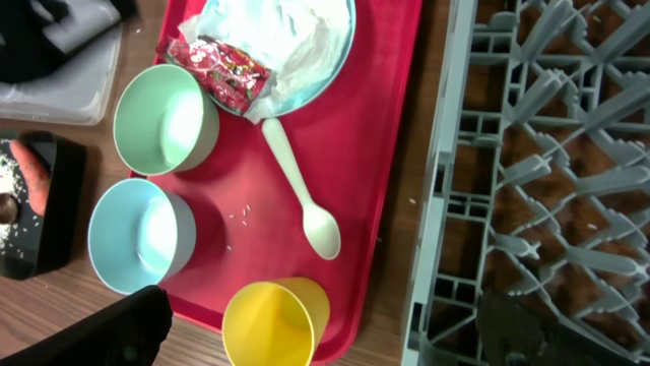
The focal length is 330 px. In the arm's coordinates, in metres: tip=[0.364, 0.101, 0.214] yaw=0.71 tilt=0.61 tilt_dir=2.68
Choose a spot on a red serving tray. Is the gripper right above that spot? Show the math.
Red serving tray: at (341, 130)
Where the gripper would land: (385, 248)
Offset right in the picture ≈ -0.042 m
Offset up in the picture ≈ 0.115 m
Picture right, in the arm's axes = (cos(yaw), sin(yaw)) = (cos(0.71), sin(0.71)) = (0.758, 0.652)
Picture up, in the arm's axes = (-sin(yaw), cos(yaw)) = (-0.652, 0.758)
Move = offset right × picture right + offset up × picture up = -0.042 × (0.758, 0.652) + 0.115 × (-0.652, 0.758) = (-0.107, 0.060) m
Goal = tip + move = (0.364, 0.101) + (-0.107, 0.060) = (0.257, 0.161) m
Length of the move = √((-0.107)² + 0.060²) = 0.123 m
Lined up (within 0.02 m)? 0.123 ≥ 0.02, so no
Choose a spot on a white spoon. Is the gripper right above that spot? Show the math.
White spoon: at (319, 225)
Where the gripper would land: (385, 248)
Offset right in the picture ≈ -0.063 m
Offset up in the picture ≈ 0.021 m
Picture right, in the arm's axes = (cos(yaw), sin(yaw)) = (cos(0.71), sin(0.71)) = (0.758, 0.652)
Picture up, in the arm's axes = (-sin(yaw), cos(yaw)) = (-0.652, 0.758)
Move = offset right × picture right + offset up × picture up = -0.063 × (0.758, 0.652) + 0.021 × (-0.652, 0.758) = (-0.061, -0.025) m
Goal = tip + move = (0.364, 0.101) + (-0.061, -0.025) = (0.303, 0.076) m
Length of the move = √((-0.061)² + (-0.025)²) = 0.066 m
Lined up (within 0.02 m)? 0.066 ≥ 0.02, so no
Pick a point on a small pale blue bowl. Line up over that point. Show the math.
Small pale blue bowl: at (143, 227)
Where the gripper would land: (385, 248)
Offset right in the picture ≈ -0.282 m
Offset up in the picture ≈ 0.017 m
Picture right, in the arm's axes = (cos(yaw), sin(yaw)) = (cos(0.71), sin(0.71)) = (0.758, 0.652)
Picture up, in the arm's axes = (-sin(yaw), cos(yaw)) = (-0.652, 0.758)
Move = offset right × picture right + offset up × picture up = -0.282 × (0.758, 0.652) + 0.017 × (-0.652, 0.758) = (-0.225, -0.171) m
Goal = tip + move = (0.364, 0.101) + (-0.225, -0.171) = (0.139, -0.070) m
Length of the move = √((-0.225)² + (-0.171)²) = 0.283 m
Lined up to begin with (within 0.02 m)? 0.283 ≥ 0.02, so no
